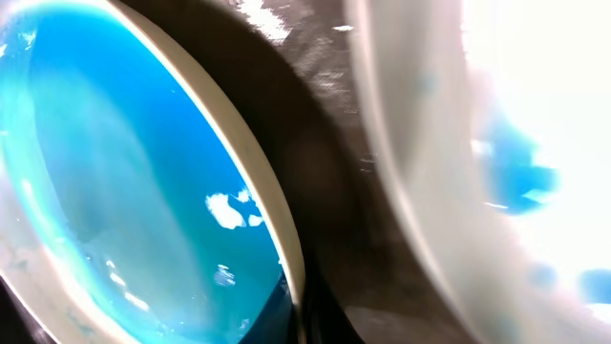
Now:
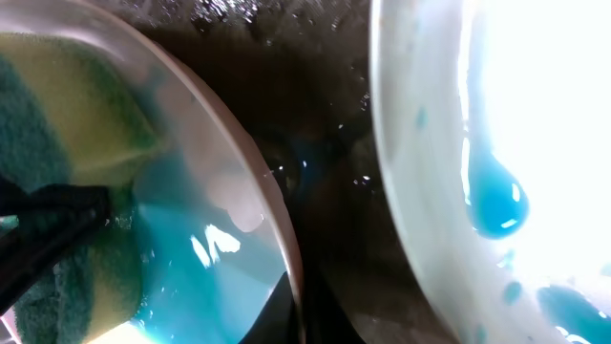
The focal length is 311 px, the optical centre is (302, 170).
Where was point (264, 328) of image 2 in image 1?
on the gripper
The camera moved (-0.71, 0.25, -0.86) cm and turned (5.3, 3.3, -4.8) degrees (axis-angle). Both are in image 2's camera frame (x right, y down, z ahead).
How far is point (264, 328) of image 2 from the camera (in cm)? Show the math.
Match in image 1: it moves with the camera, so can't triangulate
Depth ~ 6.0 cm
